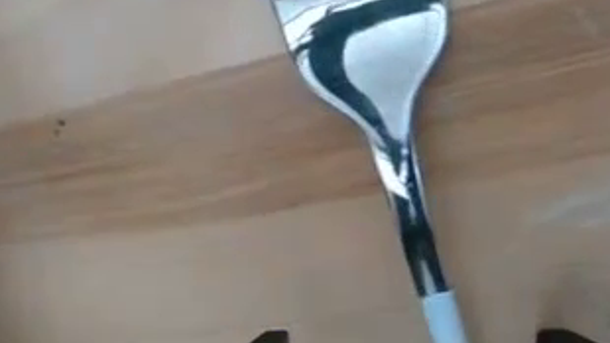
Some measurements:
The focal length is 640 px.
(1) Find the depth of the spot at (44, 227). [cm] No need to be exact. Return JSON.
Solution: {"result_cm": 13}
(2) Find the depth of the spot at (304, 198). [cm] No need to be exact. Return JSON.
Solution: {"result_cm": 11}
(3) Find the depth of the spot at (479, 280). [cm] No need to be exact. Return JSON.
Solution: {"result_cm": 10}
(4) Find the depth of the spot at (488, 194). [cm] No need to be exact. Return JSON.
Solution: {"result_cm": 9}
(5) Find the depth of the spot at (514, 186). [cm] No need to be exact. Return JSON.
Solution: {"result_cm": 9}
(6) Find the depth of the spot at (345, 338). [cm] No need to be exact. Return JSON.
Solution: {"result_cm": 11}
